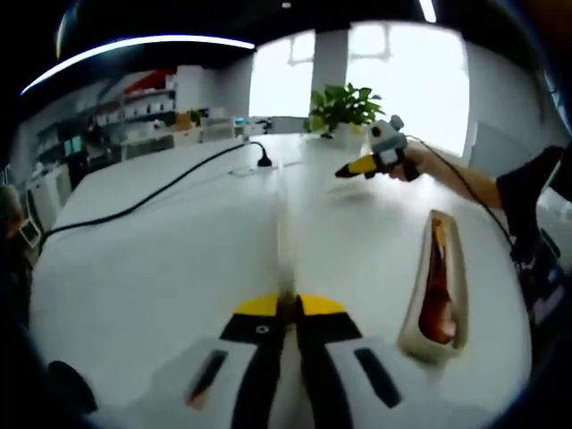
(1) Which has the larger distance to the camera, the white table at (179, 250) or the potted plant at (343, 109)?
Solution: The potted plant is the more distant one.
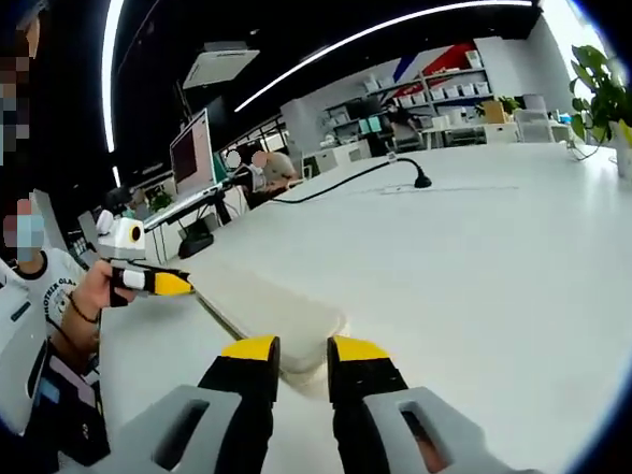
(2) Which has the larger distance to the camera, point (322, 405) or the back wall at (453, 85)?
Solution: The back wall at (453, 85) is the more distant one.
